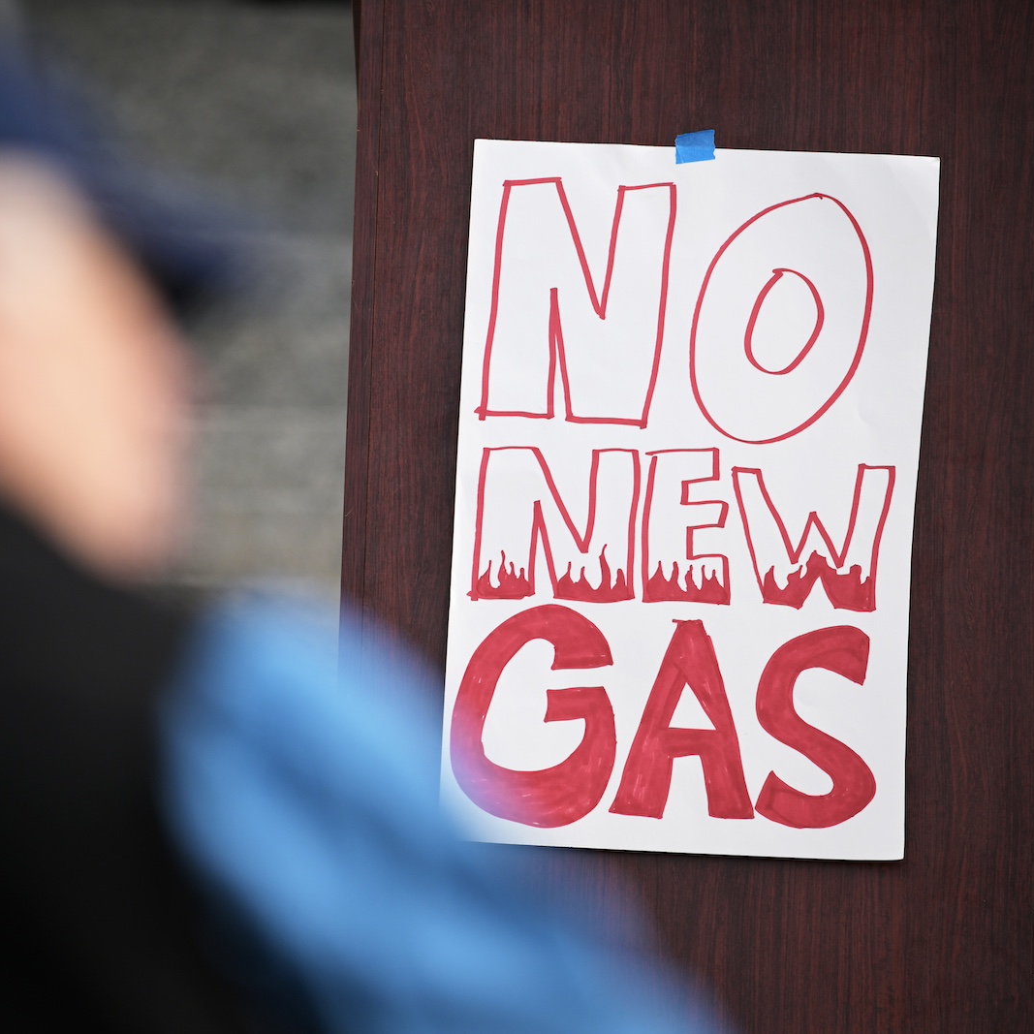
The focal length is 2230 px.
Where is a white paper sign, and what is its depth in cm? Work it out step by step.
Location: (685, 499)
Edge pixels: (667, 847), (716, 152)
Size in the image = sqrt((716 - 667)^2 + (847 - 152)^2) = 697 px
True size ≈ 54.0 cm
Depth = focal length * true size / size in the image = 2230 * 54.0 / 697 = 172.8 cm
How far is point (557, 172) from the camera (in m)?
1.75
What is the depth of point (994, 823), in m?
1.70
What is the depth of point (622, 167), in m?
1.74
